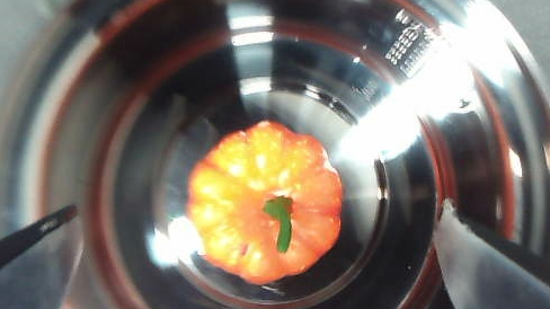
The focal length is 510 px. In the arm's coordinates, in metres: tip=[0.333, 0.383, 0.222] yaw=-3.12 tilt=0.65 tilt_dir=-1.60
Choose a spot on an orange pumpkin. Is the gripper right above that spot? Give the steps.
Orange pumpkin: pixel (265, 190)
Spot straight below the gripper: (250, 237)
Error right in the picture ≈ 0.006 m
Error up in the picture ≈ 0.020 m
Picture right, in the arm's axes = (cos(yaw), sin(yaw)) = (cos(-3.12), sin(-3.12)) = (-1.000, -0.022)
Picture up, in the arm's axes = (-sin(yaw), cos(yaw)) = (0.022, -1.000)
Move = error right × picture right + error up × picture up = 0.006 × (-1.000, -0.022) + 0.020 × (0.022, -1.000) = (-0.006, -0.020) m
Goal = tip + move = (0.333, 0.383) + (-0.006, -0.020) = (0.327, 0.363) m
Distance to move = √((-0.006)² + (-0.020)²) = 0.021 m
Lined up (within 0.02 m)? 0.021 ≥ 0.02, so no
